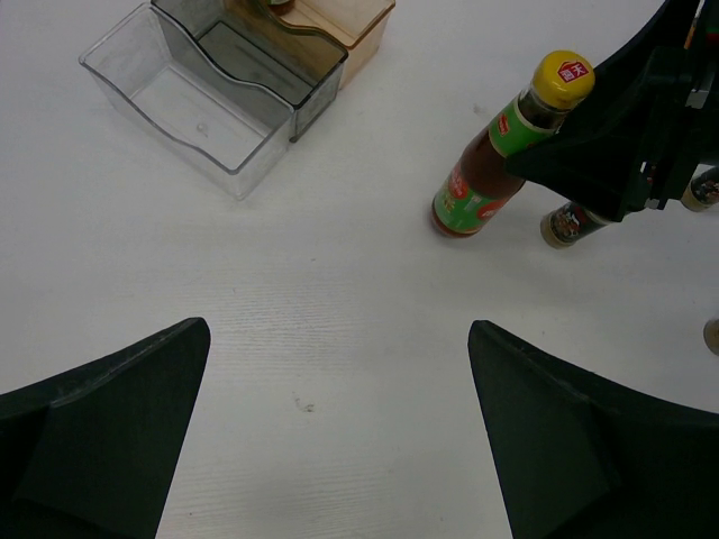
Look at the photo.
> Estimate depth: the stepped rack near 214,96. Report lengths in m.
Around 0.423 m.
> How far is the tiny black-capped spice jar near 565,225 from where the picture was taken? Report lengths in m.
Around 0.414 m.
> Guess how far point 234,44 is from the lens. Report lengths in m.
Around 0.443 m.
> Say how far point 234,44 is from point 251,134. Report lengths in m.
Around 0.104 m.
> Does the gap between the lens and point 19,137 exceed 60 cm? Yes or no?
No.
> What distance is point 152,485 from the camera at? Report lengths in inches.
Around 4.3 in.
